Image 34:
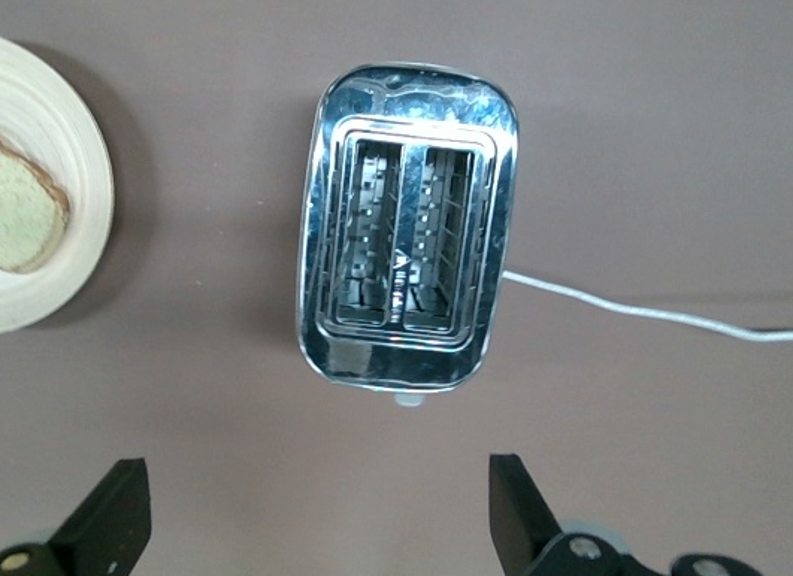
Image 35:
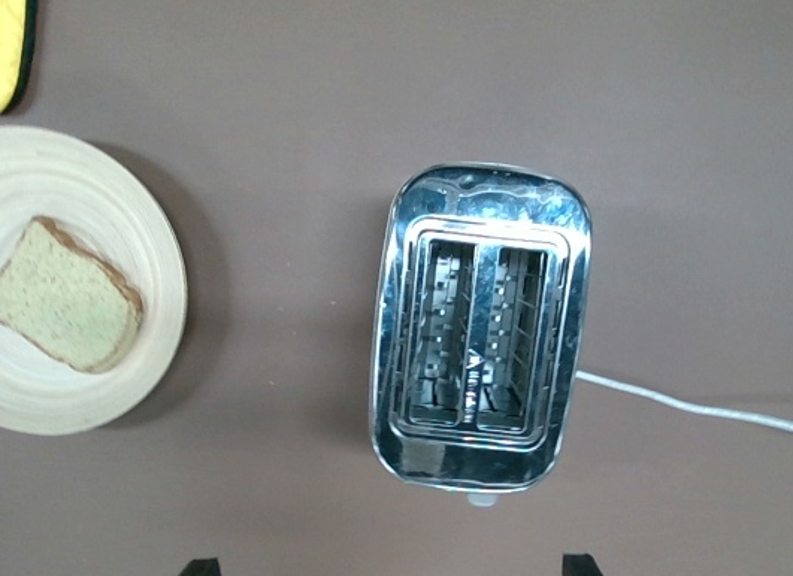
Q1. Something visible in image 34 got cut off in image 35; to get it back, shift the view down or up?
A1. Down.

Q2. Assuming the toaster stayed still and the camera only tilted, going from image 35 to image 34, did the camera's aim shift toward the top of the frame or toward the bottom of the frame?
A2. Toward the bottom of the frame.

